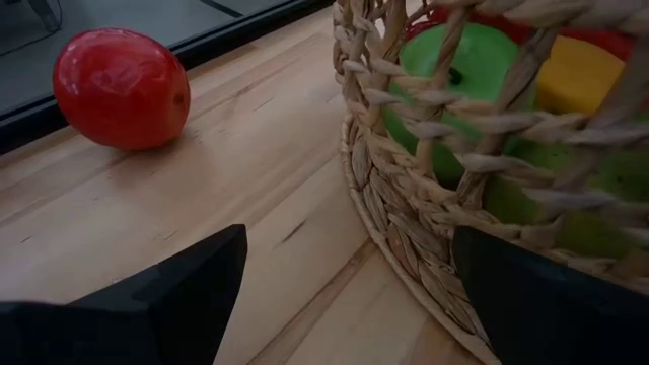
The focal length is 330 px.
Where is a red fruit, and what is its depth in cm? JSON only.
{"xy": [118, 77], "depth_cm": 19.2}
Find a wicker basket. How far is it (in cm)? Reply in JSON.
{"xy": [409, 224], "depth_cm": 20.0}
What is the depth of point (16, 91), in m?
0.269
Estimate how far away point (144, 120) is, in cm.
20.3
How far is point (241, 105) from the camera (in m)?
0.274
